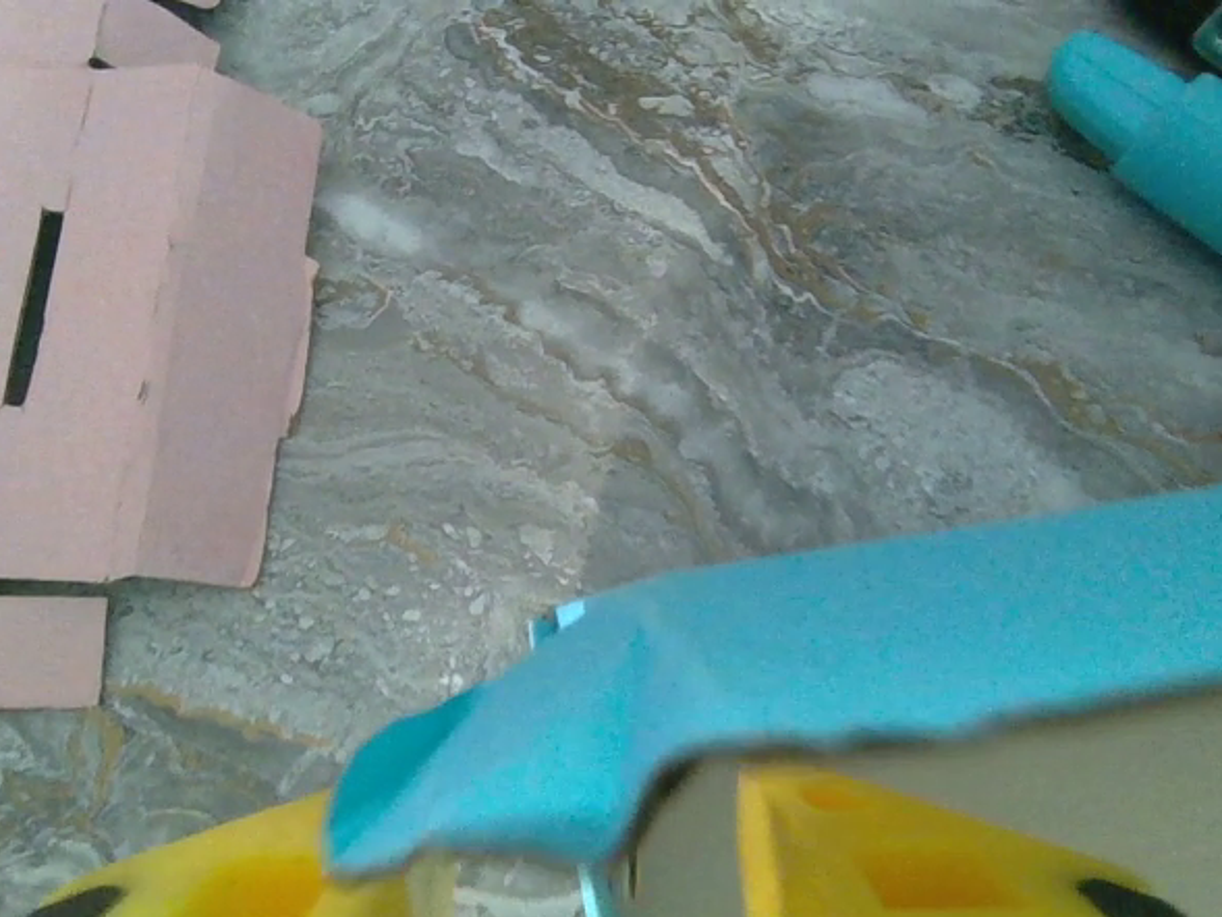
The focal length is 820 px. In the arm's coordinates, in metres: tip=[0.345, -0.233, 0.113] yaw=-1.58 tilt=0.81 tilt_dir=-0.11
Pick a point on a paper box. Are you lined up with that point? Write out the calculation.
Paper box: pixel (110, 270)
Spot straight below the gripper: (550, 807)
Gap right in the image ≈ -0.107 m
Gap up in the image ≈ 0.119 m
Image right, in the arm's axes = (cos(yaw), sin(yaw)) = (cos(-1.58), sin(-1.58)) = (-0.009, -1.000)
Image up, in the arm's axes = (-sin(yaw), cos(yaw)) = (1.000, -0.009)
Move = gap right × image right + gap up × image up = -0.107 × (-0.009, -1.000) + 0.119 × (1.000, -0.009) = (0.120, 0.106) m
Goal = tip + move = (0.345, -0.233) + (0.120, 0.106) = (0.465, -0.127) m
Length of the move = √(0.120² + 0.106²) = 0.160 m
Lined up (within 0.02 m)? 0.160 ≥ 0.02, so no
